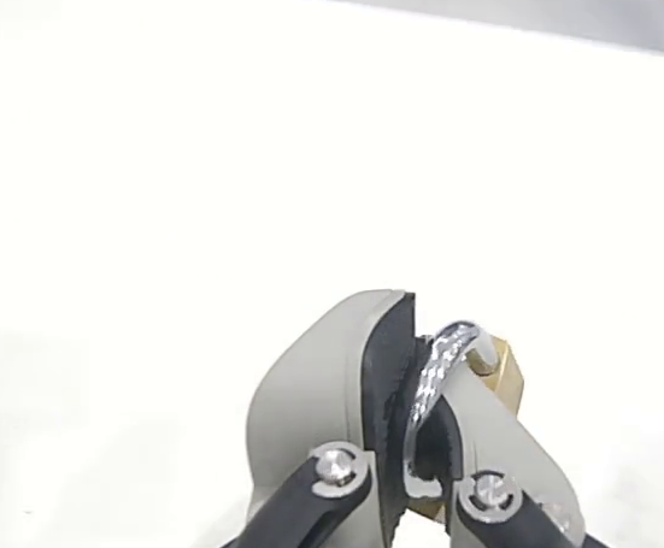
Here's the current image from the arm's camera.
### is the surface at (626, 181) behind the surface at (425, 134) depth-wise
Yep

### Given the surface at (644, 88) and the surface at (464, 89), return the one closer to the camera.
It's the surface at (464, 89).

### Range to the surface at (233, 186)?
It's roughly 29.0cm from the lens.

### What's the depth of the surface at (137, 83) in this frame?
Approximately 29.9cm.

